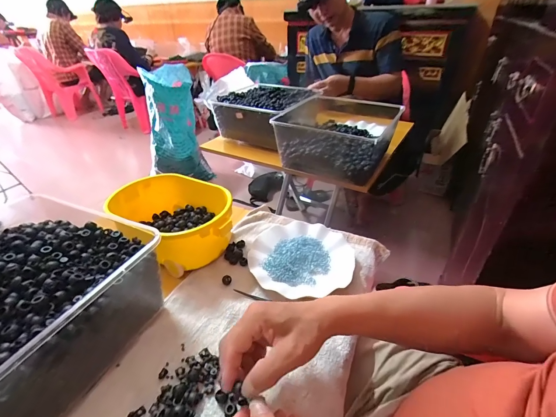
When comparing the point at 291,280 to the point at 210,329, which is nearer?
the point at 210,329

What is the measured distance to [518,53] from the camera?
110.2cm

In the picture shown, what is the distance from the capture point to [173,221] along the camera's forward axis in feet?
1.934

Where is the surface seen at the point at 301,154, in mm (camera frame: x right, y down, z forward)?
(67, -150, 824)

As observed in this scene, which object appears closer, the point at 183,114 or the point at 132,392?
the point at 132,392

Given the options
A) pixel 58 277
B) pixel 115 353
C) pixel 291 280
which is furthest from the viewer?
pixel 291 280

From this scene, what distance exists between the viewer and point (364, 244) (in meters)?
0.576

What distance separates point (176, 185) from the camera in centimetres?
65.1

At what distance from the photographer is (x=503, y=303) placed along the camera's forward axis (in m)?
0.351

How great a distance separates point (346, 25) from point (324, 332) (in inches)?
56.77

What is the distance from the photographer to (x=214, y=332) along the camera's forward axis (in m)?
0.428

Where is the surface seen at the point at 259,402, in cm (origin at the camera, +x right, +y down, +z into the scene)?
(-1.8, 18.5, 28.1)

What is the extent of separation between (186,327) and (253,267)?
0.448 ft

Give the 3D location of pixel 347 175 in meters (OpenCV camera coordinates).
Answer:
(0.193, -0.091, 0.813)

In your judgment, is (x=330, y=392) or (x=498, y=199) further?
(x=498, y=199)

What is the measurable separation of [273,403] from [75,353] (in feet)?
0.851

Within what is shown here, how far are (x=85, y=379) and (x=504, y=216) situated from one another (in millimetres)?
944

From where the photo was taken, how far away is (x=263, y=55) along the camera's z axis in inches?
90.48

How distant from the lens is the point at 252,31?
6.810 feet

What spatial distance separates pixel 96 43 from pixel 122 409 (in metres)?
2.711

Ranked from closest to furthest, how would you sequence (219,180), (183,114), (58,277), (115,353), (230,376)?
1. (230,376)
2. (58,277)
3. (115,353)
4. (183,114)
5. (219,180)

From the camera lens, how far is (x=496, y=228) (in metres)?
0.803

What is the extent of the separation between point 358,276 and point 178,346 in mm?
300
